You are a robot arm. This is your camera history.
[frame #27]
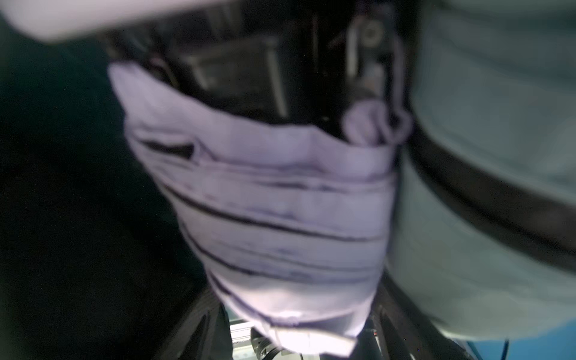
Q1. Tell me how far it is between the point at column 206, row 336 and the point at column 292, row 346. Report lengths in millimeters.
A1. 37

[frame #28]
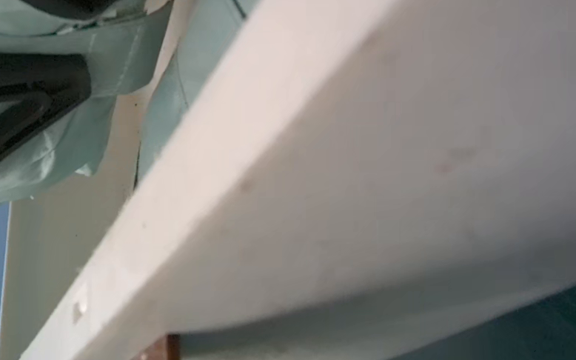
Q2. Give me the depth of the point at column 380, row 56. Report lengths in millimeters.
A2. 44

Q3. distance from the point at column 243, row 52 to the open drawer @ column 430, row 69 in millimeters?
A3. 16

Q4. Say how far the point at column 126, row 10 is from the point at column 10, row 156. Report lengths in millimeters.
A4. 53

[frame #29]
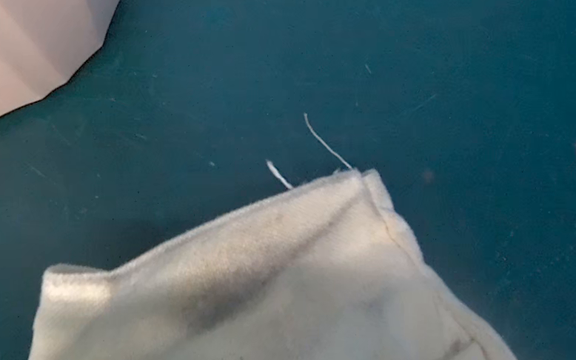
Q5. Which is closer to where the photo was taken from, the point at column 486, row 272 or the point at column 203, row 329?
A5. point at column 203, row 329

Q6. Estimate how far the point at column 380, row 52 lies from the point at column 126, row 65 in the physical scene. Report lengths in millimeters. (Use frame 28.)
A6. 109

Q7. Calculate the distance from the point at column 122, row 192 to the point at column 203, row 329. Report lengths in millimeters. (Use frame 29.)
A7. 60

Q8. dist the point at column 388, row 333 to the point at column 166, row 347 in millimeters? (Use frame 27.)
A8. 79

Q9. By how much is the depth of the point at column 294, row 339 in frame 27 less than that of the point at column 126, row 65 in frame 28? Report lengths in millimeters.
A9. 57

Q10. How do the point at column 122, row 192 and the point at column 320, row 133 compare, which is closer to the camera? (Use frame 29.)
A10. point at column 122, row 192

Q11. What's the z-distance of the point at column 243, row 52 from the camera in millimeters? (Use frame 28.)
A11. 48

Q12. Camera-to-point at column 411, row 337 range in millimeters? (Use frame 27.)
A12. 63

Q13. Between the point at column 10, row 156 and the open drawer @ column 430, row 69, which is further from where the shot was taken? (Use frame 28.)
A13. point at column 10, row 156

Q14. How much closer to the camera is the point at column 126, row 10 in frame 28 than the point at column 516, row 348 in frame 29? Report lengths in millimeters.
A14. 70

